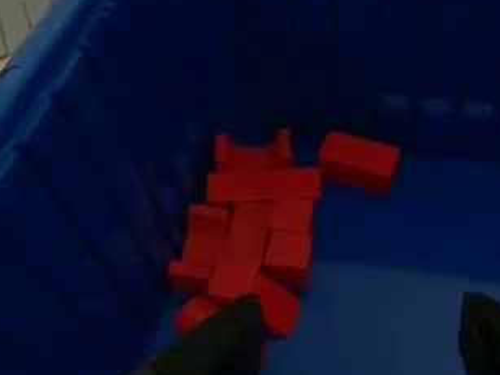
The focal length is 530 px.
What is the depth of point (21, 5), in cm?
64.0
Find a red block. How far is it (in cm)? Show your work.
Location: (357, 160)
Opposite edges: (350, 186), (363, 139)
Apparent span = √((363 - 350)² + (186 - 139)²) = 49 px
True span ≈ 3.5 cm
Depth = focal length × true span / apparent span = 530 × 3.5 / 49 = 37.9 cm
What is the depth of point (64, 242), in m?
0.23
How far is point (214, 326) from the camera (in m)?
0.09
